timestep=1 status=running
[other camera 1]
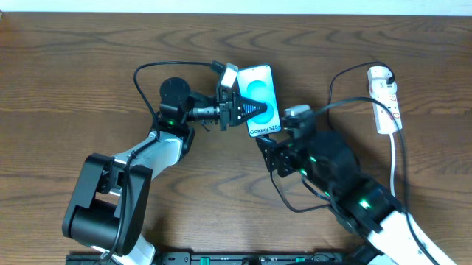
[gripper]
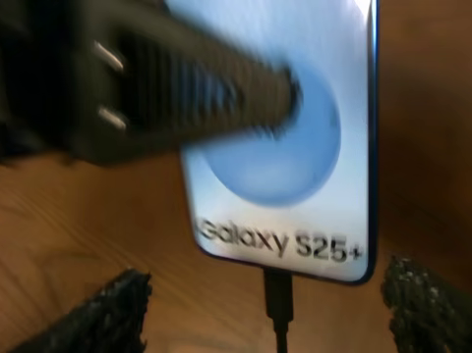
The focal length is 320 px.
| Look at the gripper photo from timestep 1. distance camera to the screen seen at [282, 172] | 0.103 meters |
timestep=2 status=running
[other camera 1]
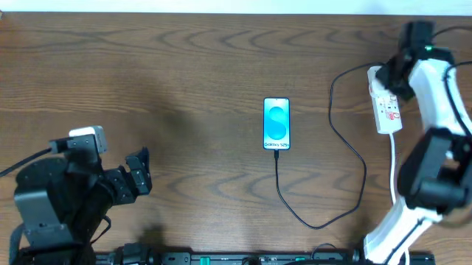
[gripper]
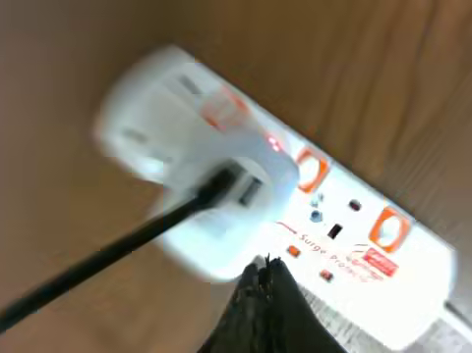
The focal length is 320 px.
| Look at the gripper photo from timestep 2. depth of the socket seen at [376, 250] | 0.162 meters |
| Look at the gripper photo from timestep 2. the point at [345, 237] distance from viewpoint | 0.165 meters |
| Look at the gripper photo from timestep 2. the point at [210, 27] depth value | 0.191 meters |
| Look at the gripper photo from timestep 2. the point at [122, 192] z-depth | 0.206 meters |
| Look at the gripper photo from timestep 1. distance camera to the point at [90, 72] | 0.098 meters |
